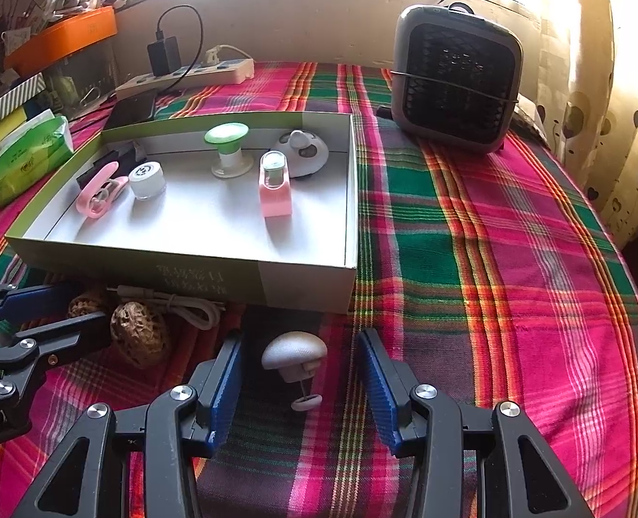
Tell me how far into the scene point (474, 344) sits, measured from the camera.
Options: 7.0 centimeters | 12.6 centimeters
12.6 centimeters
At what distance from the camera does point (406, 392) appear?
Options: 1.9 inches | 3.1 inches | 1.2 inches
3.1 inches
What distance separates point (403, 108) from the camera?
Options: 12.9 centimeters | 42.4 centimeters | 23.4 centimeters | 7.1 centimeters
23.4 centimeters
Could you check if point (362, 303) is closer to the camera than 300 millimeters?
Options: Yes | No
Yes
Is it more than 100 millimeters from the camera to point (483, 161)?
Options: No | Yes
Yes
